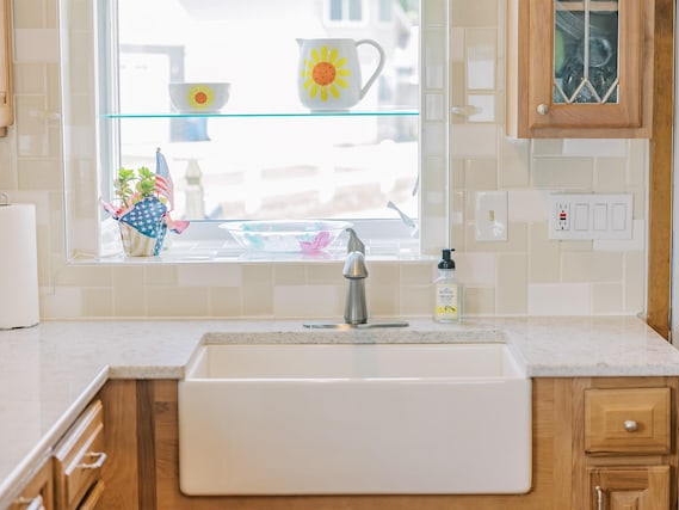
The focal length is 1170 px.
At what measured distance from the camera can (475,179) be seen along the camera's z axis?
2.85m

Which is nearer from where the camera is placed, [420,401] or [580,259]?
[420,401]

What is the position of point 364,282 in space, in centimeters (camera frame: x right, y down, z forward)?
(6, 7, 284)

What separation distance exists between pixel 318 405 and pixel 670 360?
73 centimetres

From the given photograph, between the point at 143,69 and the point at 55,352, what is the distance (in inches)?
35.9

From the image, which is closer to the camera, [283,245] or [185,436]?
[185,436]

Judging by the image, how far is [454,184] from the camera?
2.85 m

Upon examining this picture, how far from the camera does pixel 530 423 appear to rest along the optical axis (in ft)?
7.85

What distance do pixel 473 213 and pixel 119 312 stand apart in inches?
35.3

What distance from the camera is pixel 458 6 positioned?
9.22 ft

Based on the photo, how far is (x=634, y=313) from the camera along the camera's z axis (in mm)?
2881

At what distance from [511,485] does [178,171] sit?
1.26 metres

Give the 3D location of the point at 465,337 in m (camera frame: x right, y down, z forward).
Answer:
(0.29, 0.19, 2.71)

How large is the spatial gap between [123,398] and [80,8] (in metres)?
1.03

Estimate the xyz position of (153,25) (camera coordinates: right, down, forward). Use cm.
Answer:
(-49, -60, 307)

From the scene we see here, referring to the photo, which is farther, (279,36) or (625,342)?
(279,36)

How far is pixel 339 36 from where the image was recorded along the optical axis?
3.05 m

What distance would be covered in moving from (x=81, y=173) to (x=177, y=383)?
2.48 ft

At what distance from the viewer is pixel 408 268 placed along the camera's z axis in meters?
2.87

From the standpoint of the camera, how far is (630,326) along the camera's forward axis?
2760 millimetres

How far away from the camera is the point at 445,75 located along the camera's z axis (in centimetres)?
286
